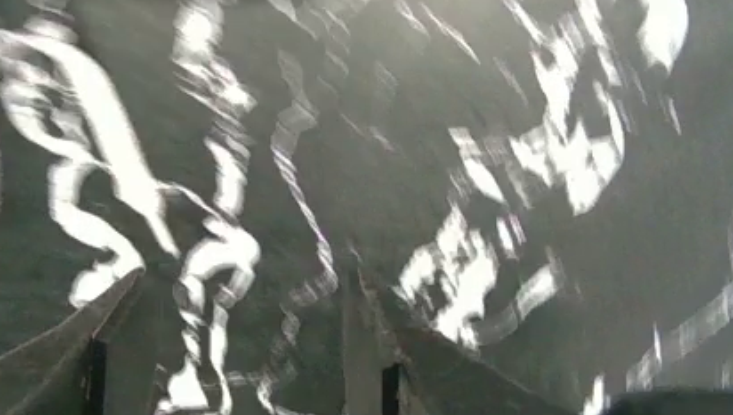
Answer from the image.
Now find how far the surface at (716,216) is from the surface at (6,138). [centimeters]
23.2
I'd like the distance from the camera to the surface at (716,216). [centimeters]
27.1
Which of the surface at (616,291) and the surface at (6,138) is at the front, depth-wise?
surface at (6,138)
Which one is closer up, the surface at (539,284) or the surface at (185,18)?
surface at (185,18)
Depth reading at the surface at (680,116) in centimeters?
24.4
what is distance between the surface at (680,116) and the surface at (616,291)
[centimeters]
7.3
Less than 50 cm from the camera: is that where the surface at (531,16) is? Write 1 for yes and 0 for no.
1
